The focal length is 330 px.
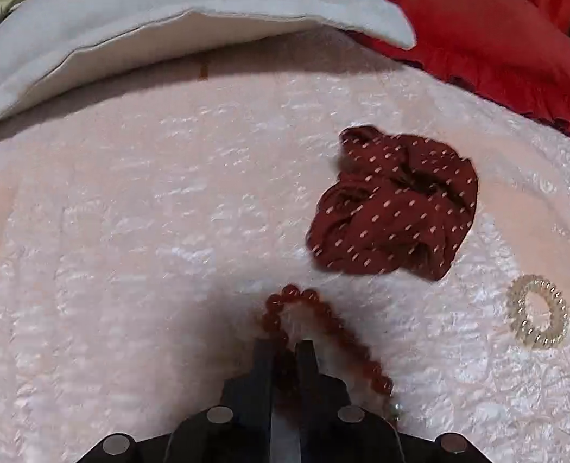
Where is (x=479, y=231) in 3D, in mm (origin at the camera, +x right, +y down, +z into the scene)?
(105, -3, 160)

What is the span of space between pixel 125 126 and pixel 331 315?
0.592ft

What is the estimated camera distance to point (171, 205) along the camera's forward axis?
0.163 metres

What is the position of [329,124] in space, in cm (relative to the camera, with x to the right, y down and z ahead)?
(2.8, -6.8, 20.2)

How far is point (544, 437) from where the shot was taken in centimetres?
9.7

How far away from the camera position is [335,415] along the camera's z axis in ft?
0.248

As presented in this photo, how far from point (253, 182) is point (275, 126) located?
4.9cm

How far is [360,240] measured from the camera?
0.129 meters

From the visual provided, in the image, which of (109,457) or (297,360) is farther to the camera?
(297,360)

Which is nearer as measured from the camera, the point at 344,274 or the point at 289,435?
the point at 289,435

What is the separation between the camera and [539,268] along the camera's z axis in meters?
0.147

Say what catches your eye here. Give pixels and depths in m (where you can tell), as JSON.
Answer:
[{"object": "maroon dotted fabric scrunchie", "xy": [393, 200], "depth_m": 0.131}, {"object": "dark red round-bead bracelet", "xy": [321, 315]}, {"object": "clear coiled plastic hair tie", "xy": [537, 312]}, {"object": "pale pink textured bedspread", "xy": [95, 271], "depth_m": 0.140}]

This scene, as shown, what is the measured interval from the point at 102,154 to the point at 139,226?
0.232ft

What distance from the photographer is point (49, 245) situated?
148 millimetres

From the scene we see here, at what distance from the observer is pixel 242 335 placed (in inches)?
4.99

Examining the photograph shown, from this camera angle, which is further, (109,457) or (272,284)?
(272,284)

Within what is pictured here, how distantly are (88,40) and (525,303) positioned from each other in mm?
306

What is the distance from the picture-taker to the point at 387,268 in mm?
140
